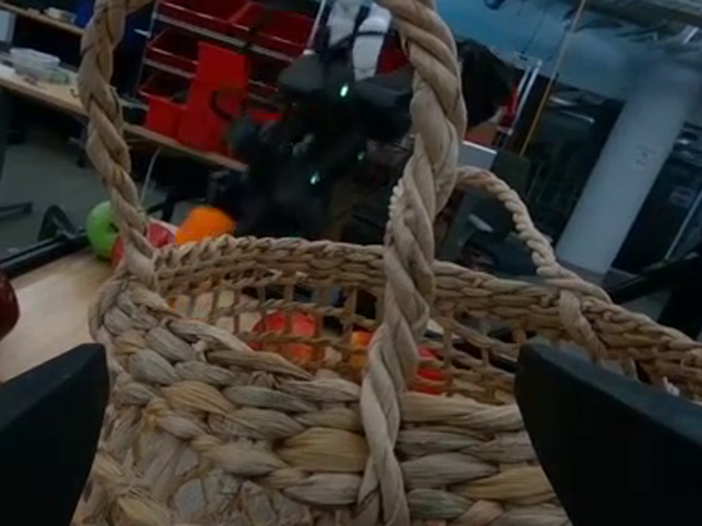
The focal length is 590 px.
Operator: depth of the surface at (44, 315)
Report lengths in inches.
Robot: approx. 21.5 inches
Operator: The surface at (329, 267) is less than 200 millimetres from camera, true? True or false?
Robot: false
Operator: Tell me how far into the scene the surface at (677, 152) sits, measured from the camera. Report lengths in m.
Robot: approx. 5.443 metres
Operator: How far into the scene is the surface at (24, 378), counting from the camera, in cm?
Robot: approx. 8.2 centimetres
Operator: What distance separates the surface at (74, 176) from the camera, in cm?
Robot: approx. 416.9 centimetres
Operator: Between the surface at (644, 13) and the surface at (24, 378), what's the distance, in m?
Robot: approx. 6.028 metres
